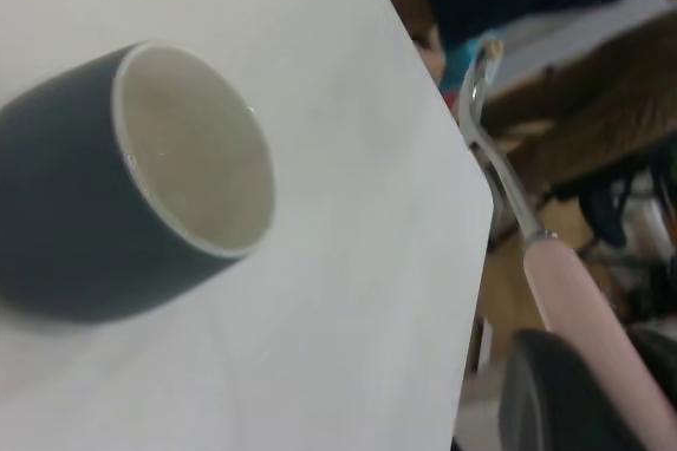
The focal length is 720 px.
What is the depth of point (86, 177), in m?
0.223
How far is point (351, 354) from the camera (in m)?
0.455
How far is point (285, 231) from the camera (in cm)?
44.0
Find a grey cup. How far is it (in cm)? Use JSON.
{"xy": [116, 185], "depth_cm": 21.9}
